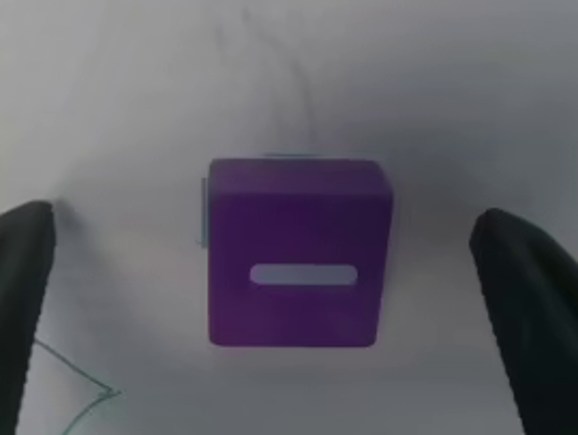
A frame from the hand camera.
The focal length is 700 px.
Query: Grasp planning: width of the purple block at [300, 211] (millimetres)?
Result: Maybe 29 millimeters.
